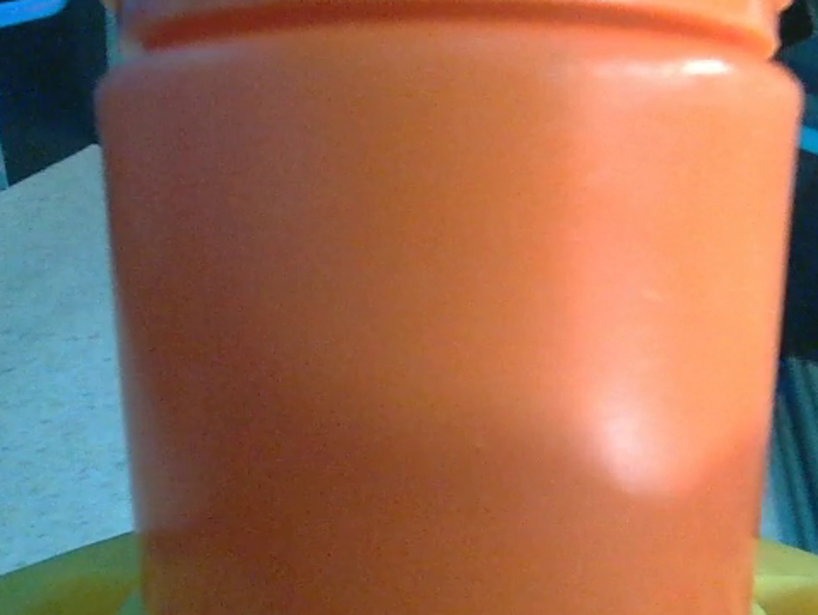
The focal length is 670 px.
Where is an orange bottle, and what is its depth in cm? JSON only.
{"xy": [450, 334], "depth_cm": 4.3}
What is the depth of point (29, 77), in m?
0.582
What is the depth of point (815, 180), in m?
0.577
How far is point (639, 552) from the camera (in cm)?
4.8
